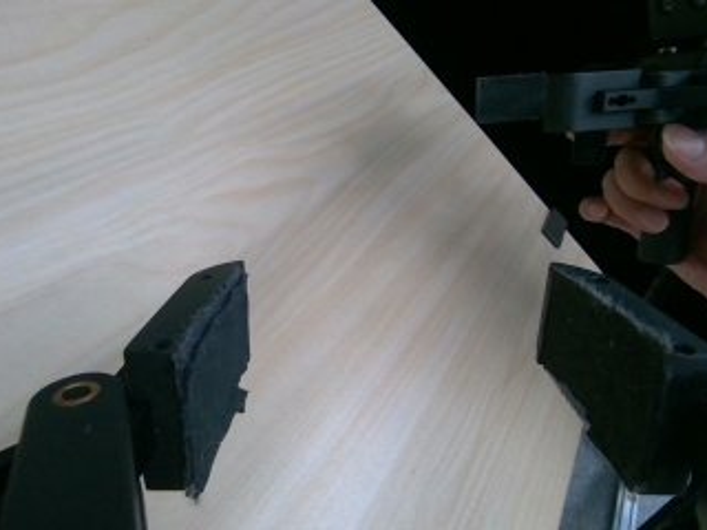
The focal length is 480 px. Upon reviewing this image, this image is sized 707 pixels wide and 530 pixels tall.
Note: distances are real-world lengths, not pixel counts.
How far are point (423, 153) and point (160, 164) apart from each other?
0.196m

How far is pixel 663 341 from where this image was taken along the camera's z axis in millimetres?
61

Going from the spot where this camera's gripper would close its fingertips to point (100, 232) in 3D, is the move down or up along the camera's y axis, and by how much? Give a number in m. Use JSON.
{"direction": "up", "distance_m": 0.021}

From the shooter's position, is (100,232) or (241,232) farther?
(241,232)

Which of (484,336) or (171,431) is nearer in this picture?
(171,431)

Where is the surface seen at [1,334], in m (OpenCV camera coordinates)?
(-0.119, 0.024, 0.161)

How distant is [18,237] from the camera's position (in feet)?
0.581

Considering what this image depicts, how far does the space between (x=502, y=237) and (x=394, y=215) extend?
107mm

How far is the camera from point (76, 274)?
0.599 feet

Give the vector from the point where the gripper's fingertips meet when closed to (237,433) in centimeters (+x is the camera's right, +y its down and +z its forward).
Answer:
(-5.6, 6.0, 7.6)

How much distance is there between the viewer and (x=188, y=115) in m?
0.248

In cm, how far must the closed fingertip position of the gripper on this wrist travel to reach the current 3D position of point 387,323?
15.0

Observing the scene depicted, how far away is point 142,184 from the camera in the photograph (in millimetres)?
215

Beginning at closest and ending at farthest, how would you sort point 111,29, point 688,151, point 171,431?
point 171,431
point 688,151
point 111,29

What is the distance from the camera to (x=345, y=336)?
0.241 m

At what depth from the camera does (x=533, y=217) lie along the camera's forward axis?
407 millimetres

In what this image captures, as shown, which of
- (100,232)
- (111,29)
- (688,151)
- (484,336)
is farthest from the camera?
(484,336)

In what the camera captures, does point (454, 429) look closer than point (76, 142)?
No

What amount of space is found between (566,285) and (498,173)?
1.122 ft

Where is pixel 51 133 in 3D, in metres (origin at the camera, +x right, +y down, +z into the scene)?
(-0.128, -0.056, 0.202)

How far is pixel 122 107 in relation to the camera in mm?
227

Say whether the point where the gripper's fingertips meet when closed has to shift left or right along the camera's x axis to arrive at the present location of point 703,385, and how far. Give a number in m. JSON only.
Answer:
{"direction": "right", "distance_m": 0.033}

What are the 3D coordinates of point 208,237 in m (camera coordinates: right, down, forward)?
(-0.067, -0.013, 0.222)

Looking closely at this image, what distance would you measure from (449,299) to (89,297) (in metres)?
0.198

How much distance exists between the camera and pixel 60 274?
18.0 cm

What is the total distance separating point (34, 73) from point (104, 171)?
5.4 cm

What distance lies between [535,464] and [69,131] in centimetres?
29.5
